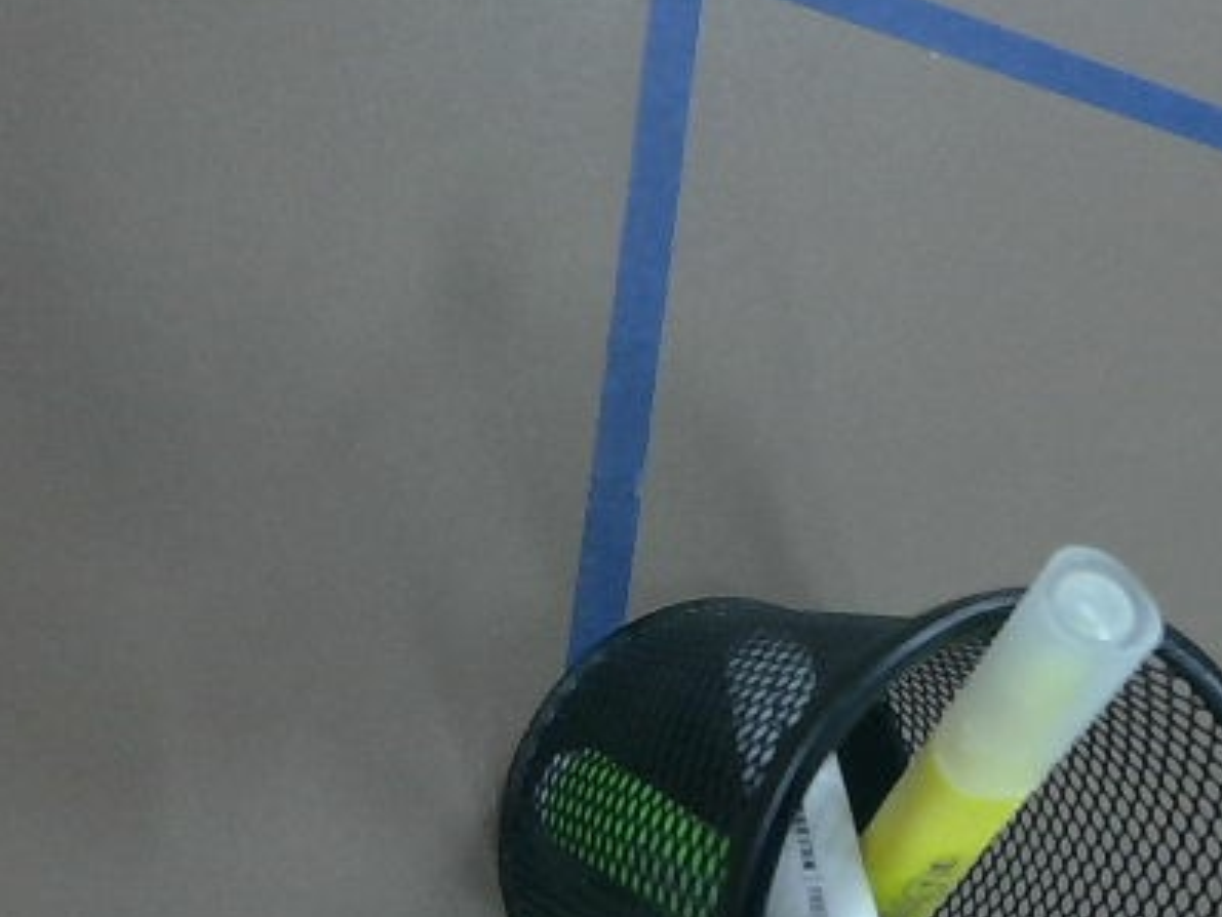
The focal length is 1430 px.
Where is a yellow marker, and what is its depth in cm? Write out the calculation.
Pixel: (1085, 629)
Edges: (952, 707), (1041, 778)
Size in pixels = √((1041 − 952)² + (778 − 707)²) = 114 px
Actual size ≈ 1.4 cm
Depth = focal length × actual size ÷ size in pixels = 1430 × 1.4 ÷ 114 = 17.6 cm
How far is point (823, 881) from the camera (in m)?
0.188
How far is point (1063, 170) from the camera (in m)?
0.309
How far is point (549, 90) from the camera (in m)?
0.252
